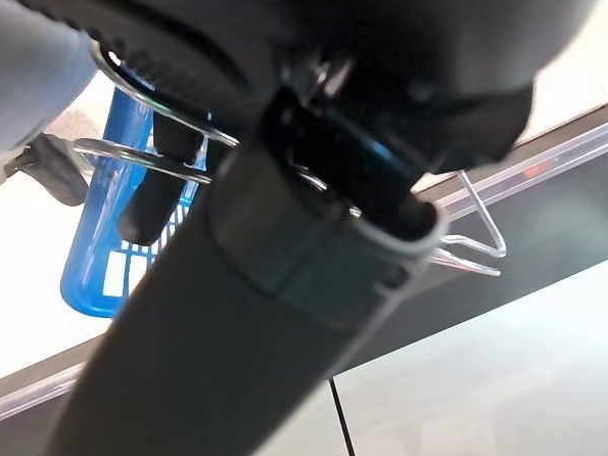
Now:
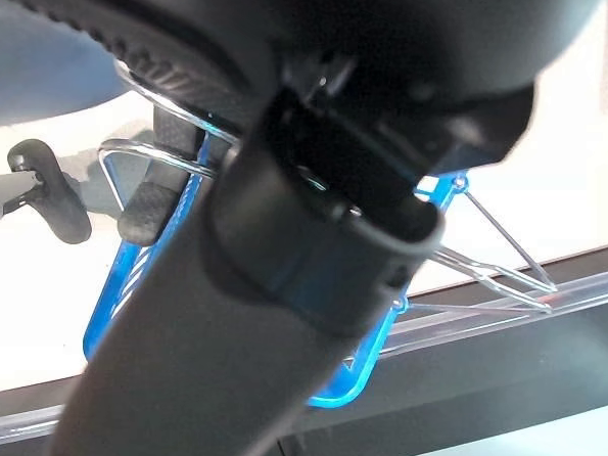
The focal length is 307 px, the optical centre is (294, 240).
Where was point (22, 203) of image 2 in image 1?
[16, 169]
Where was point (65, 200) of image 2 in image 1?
[56, 161]
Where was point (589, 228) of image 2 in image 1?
[571, 94]
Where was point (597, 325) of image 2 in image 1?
[585, 184]
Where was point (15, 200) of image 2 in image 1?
[9, 164]
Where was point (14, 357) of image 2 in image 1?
[52, 324]
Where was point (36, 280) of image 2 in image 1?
[51, 248]
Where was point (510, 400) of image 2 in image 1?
[510, 271]
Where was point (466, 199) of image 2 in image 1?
hidden
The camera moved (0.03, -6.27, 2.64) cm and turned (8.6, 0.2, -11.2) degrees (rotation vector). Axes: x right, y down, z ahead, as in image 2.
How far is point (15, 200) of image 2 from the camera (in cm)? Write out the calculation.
Same point in image 1: (9, 164)
Lens distortion: small
Corrected for the turn = (9, 164) rotated by (-8.6, -0.2, 11.2) degrees = (33, 159)
Disparity in y = 159 - 200 = -41 px
Pixels from centre = 159 - 240 = -81 px
Depth = (focal length * move down - pixels from centre * move ahead) / disparity = (307 * (-6.27) - (-81) * 2.64) / (-41) = (-1924.89 - (-213.84)) / (-41) = -1711.05 / (-41) = 41.7 cm
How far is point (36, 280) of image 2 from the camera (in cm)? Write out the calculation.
Same point in image 1: (51, 248)
Lens distortion: small
Corrected for the turn = (51, 248) rotated by (-8.6, -0.2, 11.2) degrees = (47, 246)
Disparity in y = 246 - 280 = -34 px
Pixels from centre = 246 - 240 = 6 px
Depth = (focal length * move down - pixels from centre * move ahead) / disparity = (307 * (-6.27) - 6 * 2.64) / (-34) = (-1924.89 - 15.84) / (-34) = -1940.73 / (-34) = 57.1 cm
